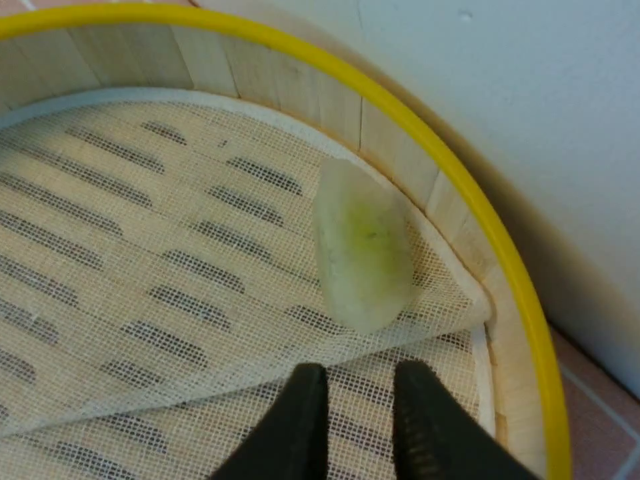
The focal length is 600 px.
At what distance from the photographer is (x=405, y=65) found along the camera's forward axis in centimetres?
19.7

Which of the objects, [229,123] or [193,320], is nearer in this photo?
[193,320]

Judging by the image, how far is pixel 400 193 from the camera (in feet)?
0.692

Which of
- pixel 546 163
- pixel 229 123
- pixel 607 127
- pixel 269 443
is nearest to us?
pixel 269 443

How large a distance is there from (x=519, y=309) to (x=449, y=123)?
65 mm

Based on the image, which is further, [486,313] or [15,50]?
[15,50]

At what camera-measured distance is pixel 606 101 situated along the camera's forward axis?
0.487ft

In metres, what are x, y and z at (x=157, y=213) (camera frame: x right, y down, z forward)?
(-0.057, -0.009, 0.215)

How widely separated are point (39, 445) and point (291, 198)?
0.111 meters

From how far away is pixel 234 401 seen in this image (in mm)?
189

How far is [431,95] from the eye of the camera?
7.70 inches

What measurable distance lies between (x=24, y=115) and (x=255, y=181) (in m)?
0.091

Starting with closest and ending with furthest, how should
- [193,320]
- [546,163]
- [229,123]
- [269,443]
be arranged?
1. [269,443]
2. [546,163]
3. [193,320]
4. [229,123]

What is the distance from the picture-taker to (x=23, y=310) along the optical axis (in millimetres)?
205

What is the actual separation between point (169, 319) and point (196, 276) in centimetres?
1.7

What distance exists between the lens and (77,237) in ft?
0.697

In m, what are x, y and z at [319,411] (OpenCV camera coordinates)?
(0.000, 0.027, 0.094)

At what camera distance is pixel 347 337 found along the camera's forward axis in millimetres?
193

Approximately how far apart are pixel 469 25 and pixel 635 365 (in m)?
0.134

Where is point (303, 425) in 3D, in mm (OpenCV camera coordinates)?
(-2, 27, 89)

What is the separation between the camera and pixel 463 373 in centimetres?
18.9

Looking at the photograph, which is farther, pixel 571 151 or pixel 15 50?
pixel 15 50
